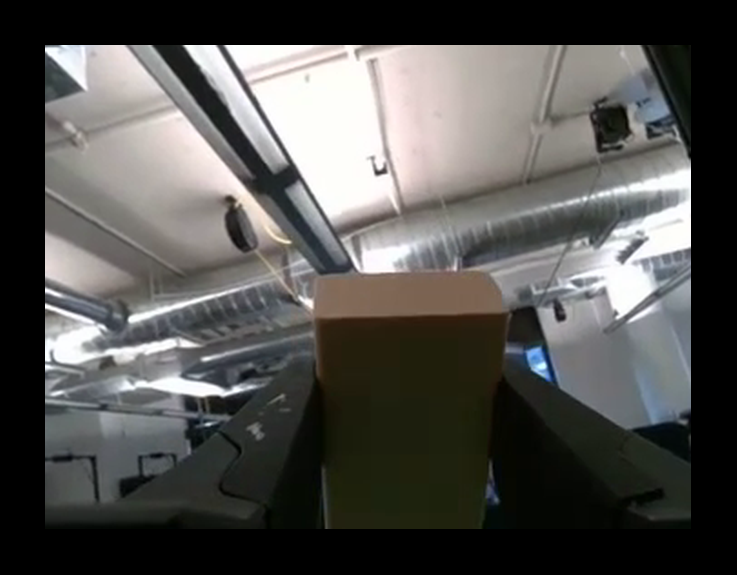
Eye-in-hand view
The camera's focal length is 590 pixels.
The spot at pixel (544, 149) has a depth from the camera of 11.7 feet.
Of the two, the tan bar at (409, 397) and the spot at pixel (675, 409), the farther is the spot at pixel (675, 409).
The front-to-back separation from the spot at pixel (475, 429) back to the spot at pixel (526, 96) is 9.8 feet.
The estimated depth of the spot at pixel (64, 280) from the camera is 12.3 feet.
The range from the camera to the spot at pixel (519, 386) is 0.3 feet.
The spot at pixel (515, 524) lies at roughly 0.3 feet from the camera.
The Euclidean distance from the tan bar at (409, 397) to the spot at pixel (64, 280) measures 13.7 feet.
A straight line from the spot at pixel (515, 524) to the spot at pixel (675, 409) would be 17.3 feet long.
